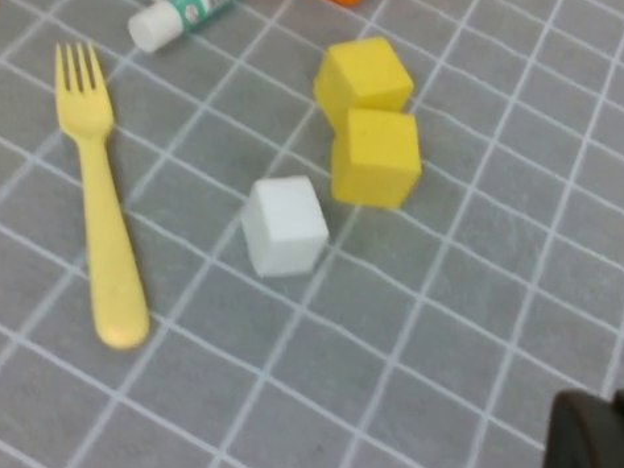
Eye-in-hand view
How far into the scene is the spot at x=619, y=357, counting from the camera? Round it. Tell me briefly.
Depth: 17 inches.

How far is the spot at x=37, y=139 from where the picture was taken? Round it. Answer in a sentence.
The depth is 16 inches.

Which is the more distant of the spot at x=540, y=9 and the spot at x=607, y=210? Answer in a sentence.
The spot at x=540, y=9 is the more distant one.

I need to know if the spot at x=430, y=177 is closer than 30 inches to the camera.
Yes

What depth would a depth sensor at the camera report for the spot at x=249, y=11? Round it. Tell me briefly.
19 inches.

